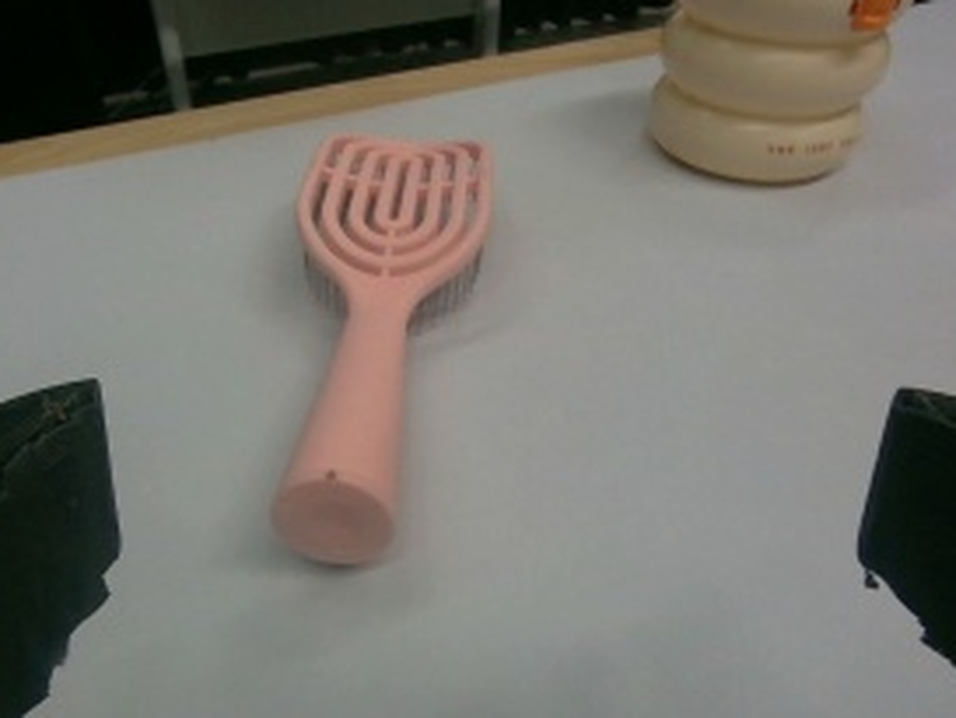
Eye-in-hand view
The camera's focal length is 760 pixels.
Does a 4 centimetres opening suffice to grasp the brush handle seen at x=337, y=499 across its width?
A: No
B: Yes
B

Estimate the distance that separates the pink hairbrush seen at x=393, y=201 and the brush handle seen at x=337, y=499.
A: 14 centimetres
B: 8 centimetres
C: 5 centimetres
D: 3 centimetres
A

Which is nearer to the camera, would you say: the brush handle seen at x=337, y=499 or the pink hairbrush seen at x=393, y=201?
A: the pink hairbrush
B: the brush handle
B

